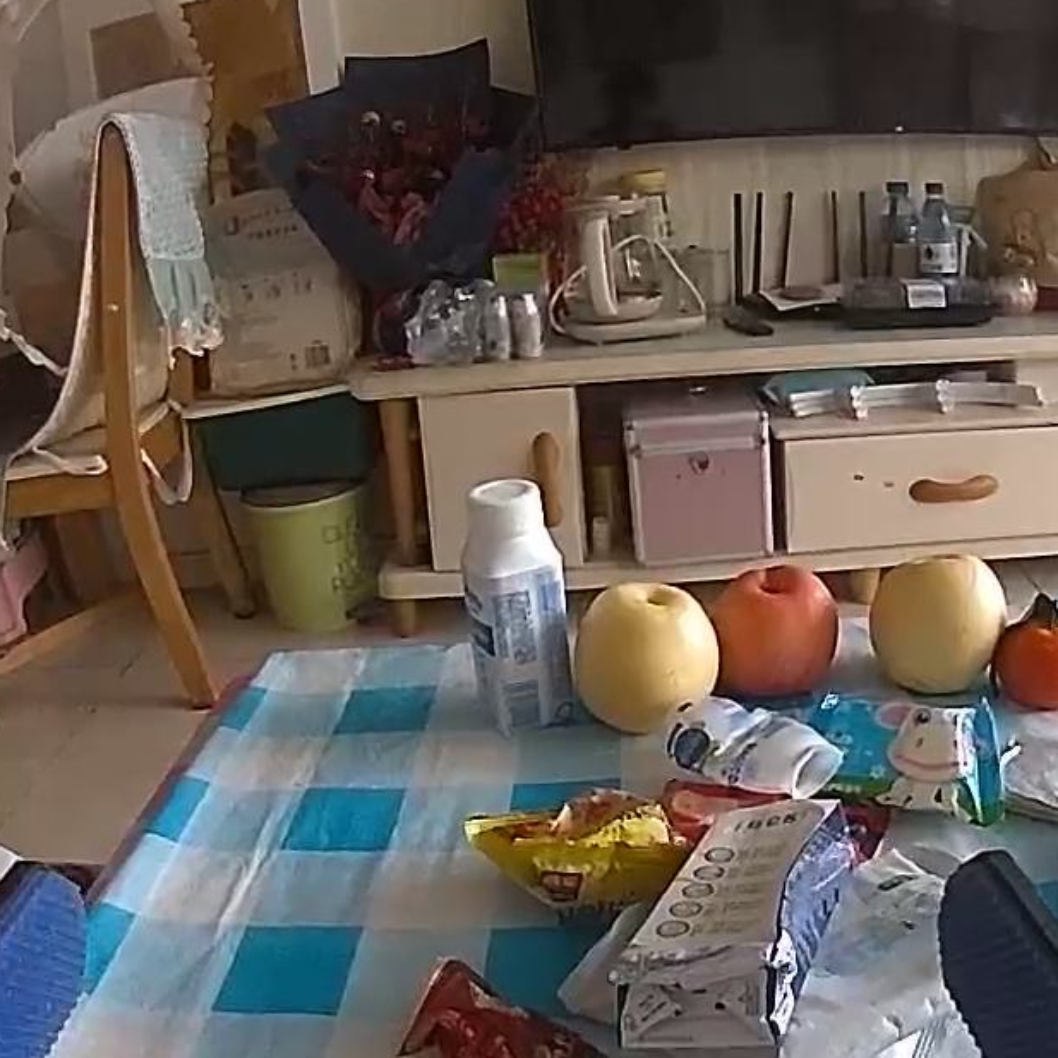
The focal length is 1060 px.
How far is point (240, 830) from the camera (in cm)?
52.4
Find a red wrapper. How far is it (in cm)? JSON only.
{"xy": [506, 1053], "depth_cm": 34.3}
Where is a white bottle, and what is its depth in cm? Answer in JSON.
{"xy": [515, 580], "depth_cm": 55.6}
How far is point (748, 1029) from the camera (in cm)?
30.0
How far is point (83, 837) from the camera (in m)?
1.325
